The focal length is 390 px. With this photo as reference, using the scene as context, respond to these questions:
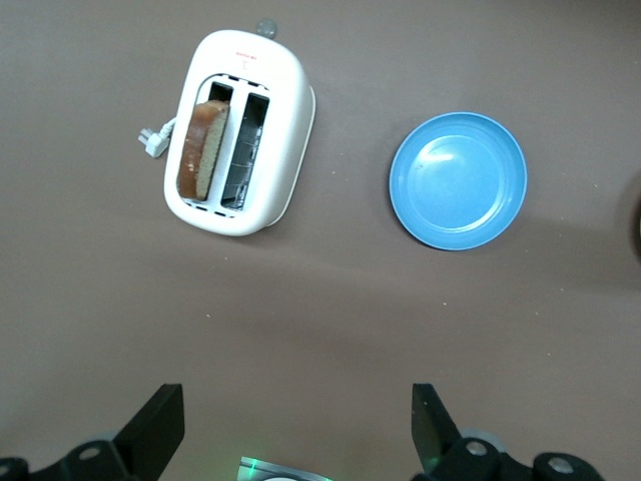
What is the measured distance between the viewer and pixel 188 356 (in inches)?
25.33

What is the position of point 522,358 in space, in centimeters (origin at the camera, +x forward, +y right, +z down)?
(62.4, 32.1, 18.4)

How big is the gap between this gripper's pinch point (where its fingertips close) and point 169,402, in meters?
0.053

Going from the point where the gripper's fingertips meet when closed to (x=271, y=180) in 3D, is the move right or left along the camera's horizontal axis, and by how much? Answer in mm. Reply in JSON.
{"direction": "left", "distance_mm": 47}

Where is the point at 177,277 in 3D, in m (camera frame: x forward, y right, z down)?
(0.620, -0.234, 0.052)

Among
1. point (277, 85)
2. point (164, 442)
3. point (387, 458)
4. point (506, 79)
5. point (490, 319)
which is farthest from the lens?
point (387, 458)

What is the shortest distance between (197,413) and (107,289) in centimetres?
25.8

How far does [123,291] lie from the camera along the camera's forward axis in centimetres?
62.7

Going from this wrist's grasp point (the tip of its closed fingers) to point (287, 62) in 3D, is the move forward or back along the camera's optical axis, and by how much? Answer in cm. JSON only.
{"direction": "forward", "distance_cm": 24.6}

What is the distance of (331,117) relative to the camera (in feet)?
1.876

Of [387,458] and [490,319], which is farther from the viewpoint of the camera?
[387,458]

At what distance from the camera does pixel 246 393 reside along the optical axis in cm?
65.1

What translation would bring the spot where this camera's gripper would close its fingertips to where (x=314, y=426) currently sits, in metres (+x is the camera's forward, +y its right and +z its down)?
(0.493, -0.005, 0.246)

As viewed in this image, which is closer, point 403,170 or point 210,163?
point 210,163

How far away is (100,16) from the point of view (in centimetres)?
55.9

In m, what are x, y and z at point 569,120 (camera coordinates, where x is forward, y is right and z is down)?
(0.562, 0.359, -0.181)

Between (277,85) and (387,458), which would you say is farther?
(387,458)

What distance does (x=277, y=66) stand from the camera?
0.410m

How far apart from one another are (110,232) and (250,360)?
0.303 metres

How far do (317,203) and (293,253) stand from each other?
0.085 meters

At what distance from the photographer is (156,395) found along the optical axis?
0.455 ft

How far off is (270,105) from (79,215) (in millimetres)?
394

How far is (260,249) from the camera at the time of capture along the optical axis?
1.995 ft

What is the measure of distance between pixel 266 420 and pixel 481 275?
42.8 cm

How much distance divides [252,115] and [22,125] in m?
0.404

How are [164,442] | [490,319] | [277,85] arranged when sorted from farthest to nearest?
[490,319] > [277,85] > [164,442]

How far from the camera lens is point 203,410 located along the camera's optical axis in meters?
0.659
